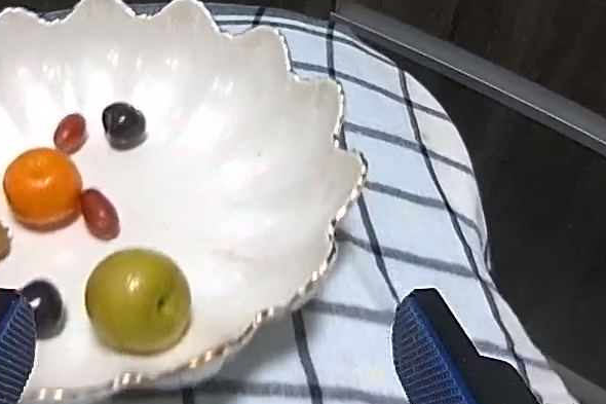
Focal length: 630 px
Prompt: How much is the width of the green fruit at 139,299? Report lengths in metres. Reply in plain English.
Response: Measured across, the green fruit at 139,299 comes to 0.047 m.

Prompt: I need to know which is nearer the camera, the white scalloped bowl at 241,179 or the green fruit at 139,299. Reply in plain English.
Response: Between the white scalloped bowl at 241,179 and the green fruit at 139,299, the one more in the foreground is the green fruit.

